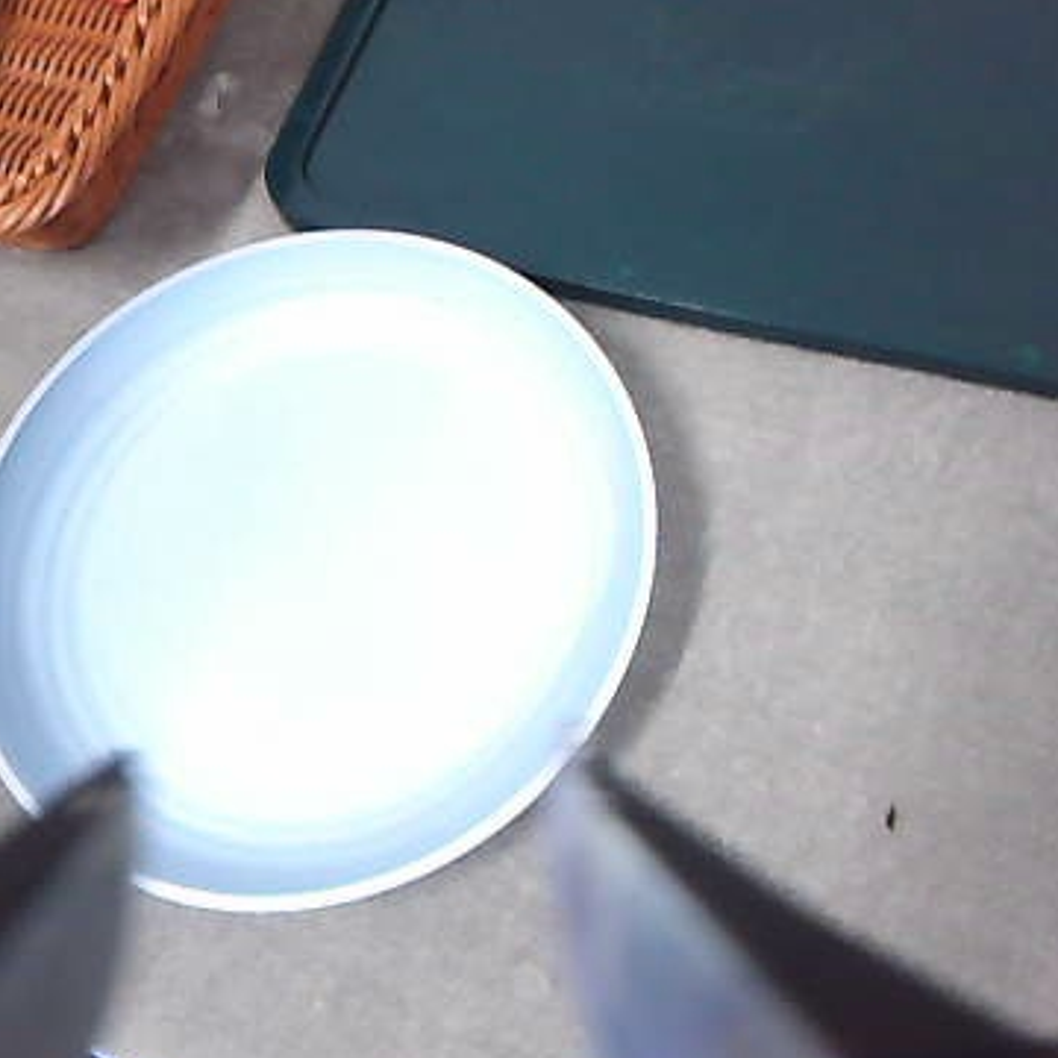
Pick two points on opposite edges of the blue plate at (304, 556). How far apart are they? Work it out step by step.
Physical size ≈ 19.2 cm
Opposite edges: (41, 382), (576, 751)
Size in pixels = √((576 − 41)² + (751 − 382)²) = 650 px
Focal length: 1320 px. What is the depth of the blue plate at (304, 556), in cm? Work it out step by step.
Depth = focal length × physical size ÷ size in pixels = 1320 × 19.2 ÷ 650 = 39.0 cm
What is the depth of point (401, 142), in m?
0.434
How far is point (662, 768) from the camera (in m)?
0.335
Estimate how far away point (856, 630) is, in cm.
33.6
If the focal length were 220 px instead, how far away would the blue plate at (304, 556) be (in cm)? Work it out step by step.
Depth = focal length × physical size ÷ size in pixels = 220 × 19.2 ÷ 650 = 6.5 cm
